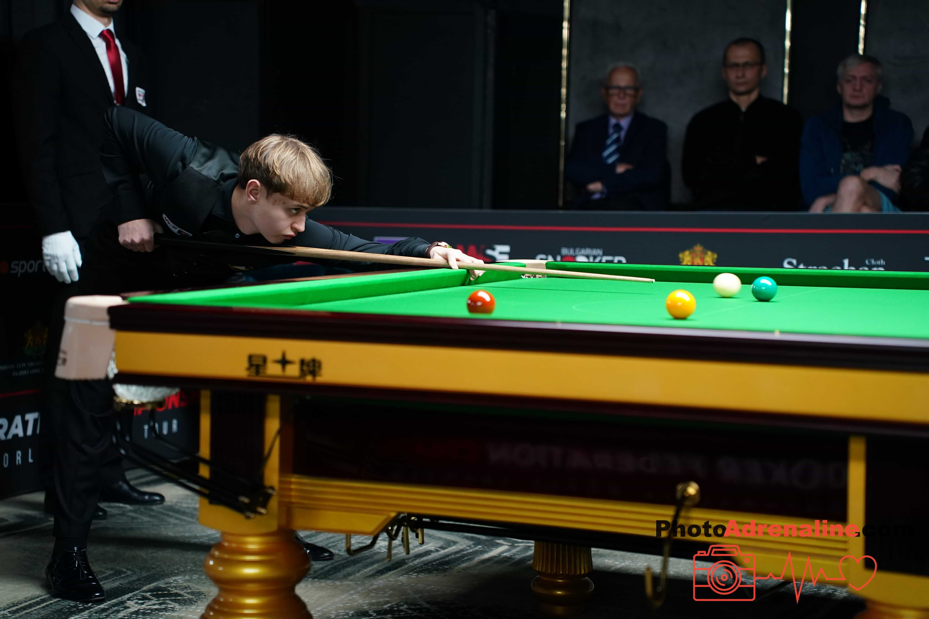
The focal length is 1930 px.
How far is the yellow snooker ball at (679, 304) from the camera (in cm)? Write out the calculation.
Edge pixels: (665, 304), (696, 304)
Actual size ≈ 5.6 cm
Size in pixels = 696 - 665 = 31 px
Distance from the camera = focal length · actual size / size in pixels = 1930 · 5.6 / 31 = 348.6 cm
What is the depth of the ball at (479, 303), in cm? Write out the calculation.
Edge pixels: (467, 302), (495, 302)
Actual size ≈ 5.1 cm
Size in pixels = 495 - 467 = 28 px
Distance from the camera = focal length · actual size / size in pixels = 1930 · 5.1 / 28 = 351.5 cm
